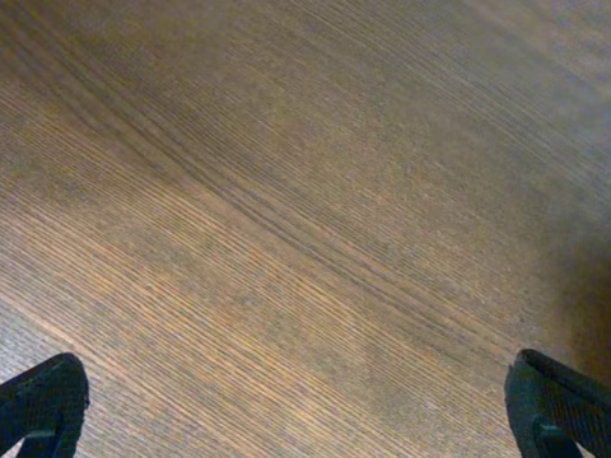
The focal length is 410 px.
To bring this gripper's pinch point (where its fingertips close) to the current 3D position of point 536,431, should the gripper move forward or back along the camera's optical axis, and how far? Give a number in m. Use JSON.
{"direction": "back", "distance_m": 0.019}

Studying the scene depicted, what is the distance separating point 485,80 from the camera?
32.7cm

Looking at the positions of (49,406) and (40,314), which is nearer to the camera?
(49,406)

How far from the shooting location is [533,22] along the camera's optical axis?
14.35 inches

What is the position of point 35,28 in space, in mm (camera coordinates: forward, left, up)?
(261, 172, 127)

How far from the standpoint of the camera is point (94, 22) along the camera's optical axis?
271 millimetres

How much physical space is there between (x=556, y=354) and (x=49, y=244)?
12.08 inches

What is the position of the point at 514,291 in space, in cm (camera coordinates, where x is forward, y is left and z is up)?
(26.8, -13.7, -4.1)

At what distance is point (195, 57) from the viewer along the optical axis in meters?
0.278

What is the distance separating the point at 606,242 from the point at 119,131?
1.124ft

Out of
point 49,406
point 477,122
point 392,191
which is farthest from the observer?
point 477,122

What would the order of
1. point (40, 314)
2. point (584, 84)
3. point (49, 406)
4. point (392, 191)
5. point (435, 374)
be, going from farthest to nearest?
1. point (584, 84)
2. point (392, 191)
3. point (435, 374)
4. point (40, 314)
5. point (49, 406)

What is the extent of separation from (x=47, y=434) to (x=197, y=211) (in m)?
0.178

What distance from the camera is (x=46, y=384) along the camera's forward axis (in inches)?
2.88

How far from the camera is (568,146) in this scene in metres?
0.321

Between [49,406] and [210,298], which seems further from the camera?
[210,298]

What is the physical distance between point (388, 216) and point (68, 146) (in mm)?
197

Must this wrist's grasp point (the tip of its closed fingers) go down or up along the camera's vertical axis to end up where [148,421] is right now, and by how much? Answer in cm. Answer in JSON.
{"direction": "down", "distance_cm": 6.1}

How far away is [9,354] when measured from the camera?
0.199 meters

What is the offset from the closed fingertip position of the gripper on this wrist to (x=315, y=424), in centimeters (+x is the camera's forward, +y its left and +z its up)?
(12.1, -0.5, -6.9)

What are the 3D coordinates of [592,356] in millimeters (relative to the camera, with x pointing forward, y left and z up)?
(263, -186, -83)

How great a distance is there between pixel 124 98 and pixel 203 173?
7.0cm

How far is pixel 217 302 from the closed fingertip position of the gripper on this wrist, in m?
0.141

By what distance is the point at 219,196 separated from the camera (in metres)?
0.248

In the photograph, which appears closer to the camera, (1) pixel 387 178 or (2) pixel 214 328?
(2) pixel 214 328

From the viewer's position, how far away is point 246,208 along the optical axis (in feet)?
0.817

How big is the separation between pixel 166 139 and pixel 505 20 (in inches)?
12.11
